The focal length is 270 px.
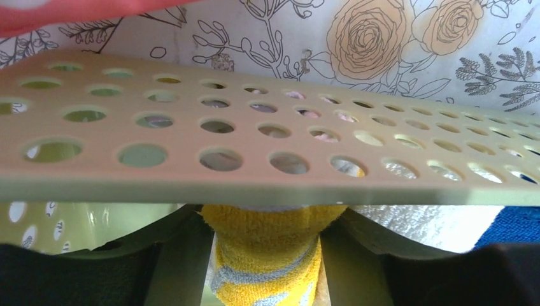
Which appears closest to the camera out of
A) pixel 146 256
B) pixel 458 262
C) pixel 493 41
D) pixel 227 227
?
pixel 458 262

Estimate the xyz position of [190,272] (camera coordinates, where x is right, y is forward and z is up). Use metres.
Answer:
(-0.029, 0.099, -0.043)

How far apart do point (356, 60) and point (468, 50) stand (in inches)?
2.38

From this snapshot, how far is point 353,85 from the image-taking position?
0.134 meters

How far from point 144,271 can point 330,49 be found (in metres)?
0.109

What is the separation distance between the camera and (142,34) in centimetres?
10.4

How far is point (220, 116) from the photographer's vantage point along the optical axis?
0.078 meters

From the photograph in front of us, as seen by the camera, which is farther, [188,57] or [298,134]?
[188,57]

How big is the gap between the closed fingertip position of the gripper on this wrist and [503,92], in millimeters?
147

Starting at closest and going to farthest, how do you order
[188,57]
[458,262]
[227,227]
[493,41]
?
[458,262] → [227,227] → [188,57] → [493,41]

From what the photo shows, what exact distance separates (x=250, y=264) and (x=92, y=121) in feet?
0.229

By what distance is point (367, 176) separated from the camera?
0.064 metres

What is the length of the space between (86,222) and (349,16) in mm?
155

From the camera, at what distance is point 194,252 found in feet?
0.339

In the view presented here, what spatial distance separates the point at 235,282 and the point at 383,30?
4.92 inches

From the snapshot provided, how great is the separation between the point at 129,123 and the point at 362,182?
5.5cm

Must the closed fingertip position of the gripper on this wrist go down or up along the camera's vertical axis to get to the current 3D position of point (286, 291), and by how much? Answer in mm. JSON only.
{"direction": "down", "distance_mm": 37}

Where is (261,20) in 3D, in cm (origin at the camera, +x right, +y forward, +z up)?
(-0.4, 10.9, 5.4)

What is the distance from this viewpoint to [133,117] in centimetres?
6.8

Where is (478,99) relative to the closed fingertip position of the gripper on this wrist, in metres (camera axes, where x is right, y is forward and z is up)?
(0.122, 0.006, 0.051)

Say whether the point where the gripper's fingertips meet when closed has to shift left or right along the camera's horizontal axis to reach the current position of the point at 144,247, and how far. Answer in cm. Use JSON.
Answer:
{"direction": "left", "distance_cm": 2.9}

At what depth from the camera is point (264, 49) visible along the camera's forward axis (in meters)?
0.116

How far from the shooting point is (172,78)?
0.099m

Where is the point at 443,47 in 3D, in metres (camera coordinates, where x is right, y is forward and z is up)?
(0.084, 0.132, 0.052)

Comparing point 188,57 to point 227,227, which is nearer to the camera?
point 227,227

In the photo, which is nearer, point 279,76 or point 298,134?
point 298,134

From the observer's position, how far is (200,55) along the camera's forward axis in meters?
0.112
